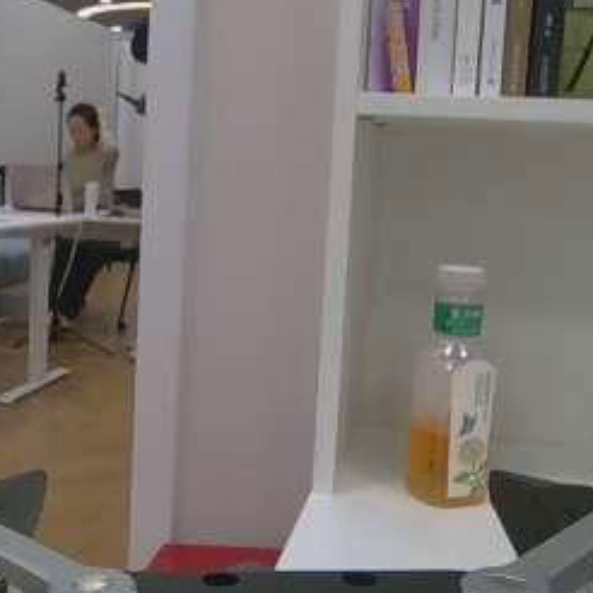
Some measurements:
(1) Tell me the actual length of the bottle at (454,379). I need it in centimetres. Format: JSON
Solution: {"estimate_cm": 20.4}
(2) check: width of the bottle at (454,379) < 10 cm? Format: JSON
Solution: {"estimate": true}
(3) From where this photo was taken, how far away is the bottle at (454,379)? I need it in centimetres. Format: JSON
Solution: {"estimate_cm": 78.8}
